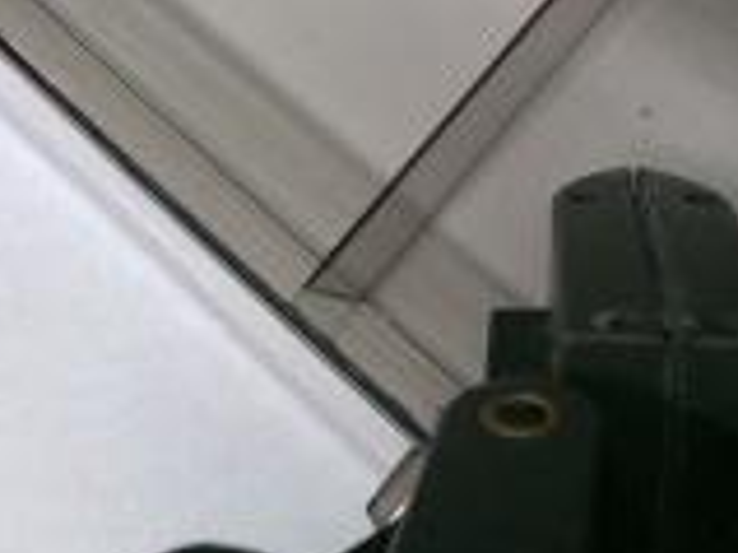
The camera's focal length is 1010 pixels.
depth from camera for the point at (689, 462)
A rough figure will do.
7 centimetres
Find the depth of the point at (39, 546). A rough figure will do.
13 centimetres
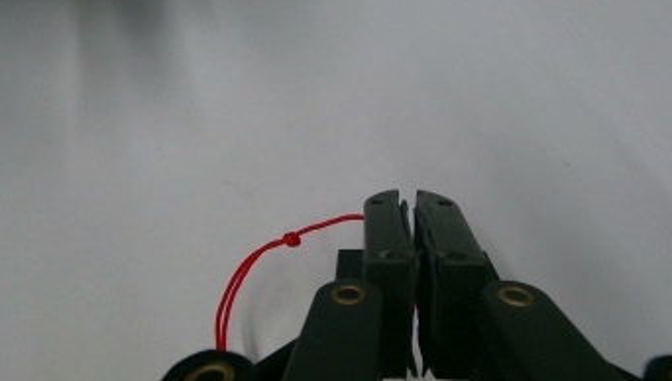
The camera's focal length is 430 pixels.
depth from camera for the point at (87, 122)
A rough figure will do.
19 centimetres
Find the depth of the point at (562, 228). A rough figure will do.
13 centimetres
